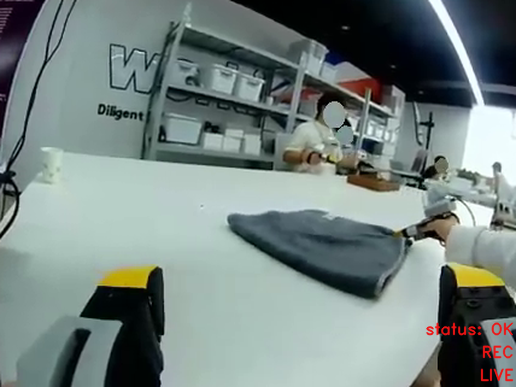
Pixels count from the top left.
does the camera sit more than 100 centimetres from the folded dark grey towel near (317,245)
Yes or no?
no
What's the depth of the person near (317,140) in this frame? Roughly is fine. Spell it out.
one hundred eighty-six centimetres
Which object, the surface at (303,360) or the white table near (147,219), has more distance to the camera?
the white table near (147,219)
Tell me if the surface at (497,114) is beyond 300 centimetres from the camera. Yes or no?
yes
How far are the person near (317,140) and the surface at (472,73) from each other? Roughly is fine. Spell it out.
three hundred thirty-four centimetres
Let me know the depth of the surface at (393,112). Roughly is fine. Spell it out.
four hundred forty-two centimetres
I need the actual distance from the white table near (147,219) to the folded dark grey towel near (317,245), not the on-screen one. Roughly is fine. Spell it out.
thirty-five centimetres
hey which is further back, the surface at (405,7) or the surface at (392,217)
the surface at (405,7)
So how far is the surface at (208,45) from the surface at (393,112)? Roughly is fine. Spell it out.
three hundred eighty-eight centimetres
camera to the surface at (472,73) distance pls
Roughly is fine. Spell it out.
two hundred sixty-four centimetres
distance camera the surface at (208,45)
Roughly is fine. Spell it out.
two hundred thirty-eight centimetres
